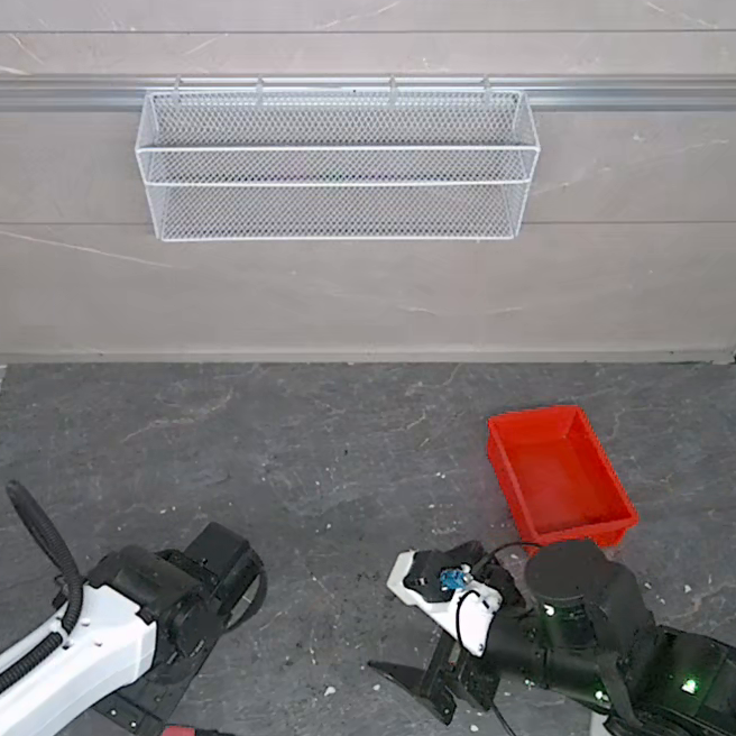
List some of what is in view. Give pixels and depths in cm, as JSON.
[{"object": "white wire mesh basket", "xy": [437, 167], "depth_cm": 91.3}]
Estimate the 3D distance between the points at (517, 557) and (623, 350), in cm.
44.8
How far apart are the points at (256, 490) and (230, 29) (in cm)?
55.5
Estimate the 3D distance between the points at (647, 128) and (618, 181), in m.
0.076
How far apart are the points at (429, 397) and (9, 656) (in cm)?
78.8
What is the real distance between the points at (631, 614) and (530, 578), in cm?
6.9
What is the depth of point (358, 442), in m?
1.138
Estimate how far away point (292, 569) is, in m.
1.013
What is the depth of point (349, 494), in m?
1.083
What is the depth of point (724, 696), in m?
0.528
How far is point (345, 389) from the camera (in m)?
1.200
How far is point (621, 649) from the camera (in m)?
0.543
